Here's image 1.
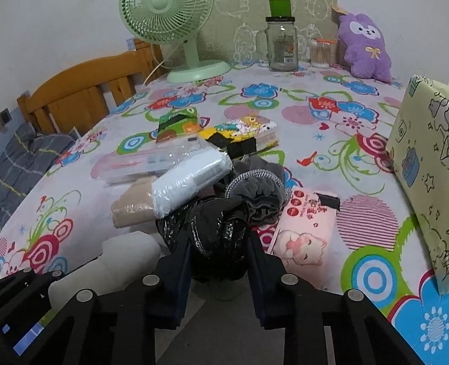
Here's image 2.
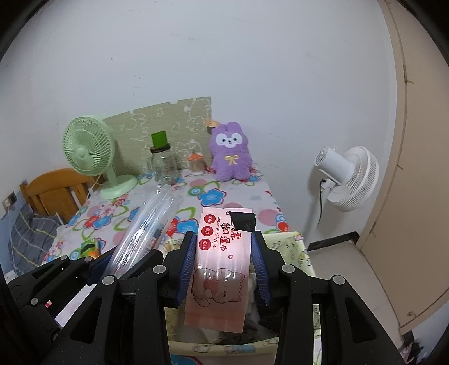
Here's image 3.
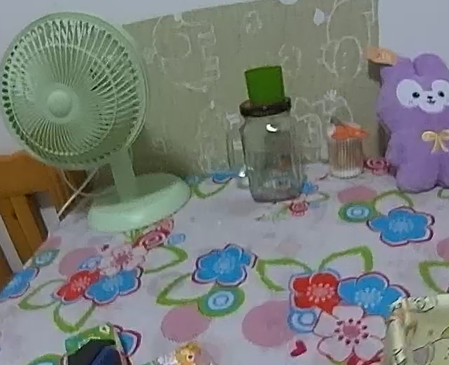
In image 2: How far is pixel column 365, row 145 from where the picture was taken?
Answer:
26.4 in
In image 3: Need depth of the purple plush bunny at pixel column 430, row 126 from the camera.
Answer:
21.3 in
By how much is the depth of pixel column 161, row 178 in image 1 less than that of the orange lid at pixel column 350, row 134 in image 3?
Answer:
17.4 in
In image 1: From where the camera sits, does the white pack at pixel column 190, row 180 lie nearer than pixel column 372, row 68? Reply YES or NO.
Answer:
YES
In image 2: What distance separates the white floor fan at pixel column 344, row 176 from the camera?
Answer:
21.3 in
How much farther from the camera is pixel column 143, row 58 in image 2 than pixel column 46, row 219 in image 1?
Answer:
10.2 in
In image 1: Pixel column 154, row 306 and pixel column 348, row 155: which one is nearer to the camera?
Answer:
Pixel column 154, row 306
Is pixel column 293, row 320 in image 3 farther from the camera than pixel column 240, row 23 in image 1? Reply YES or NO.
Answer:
NO
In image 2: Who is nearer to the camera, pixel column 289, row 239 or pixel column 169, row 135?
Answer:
Pixel column 289, row 239
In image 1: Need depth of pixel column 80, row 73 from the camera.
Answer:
25.4 in
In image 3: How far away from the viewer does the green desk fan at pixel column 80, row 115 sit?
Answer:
20.3 in
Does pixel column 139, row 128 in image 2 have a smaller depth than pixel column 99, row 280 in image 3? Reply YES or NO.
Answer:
NO
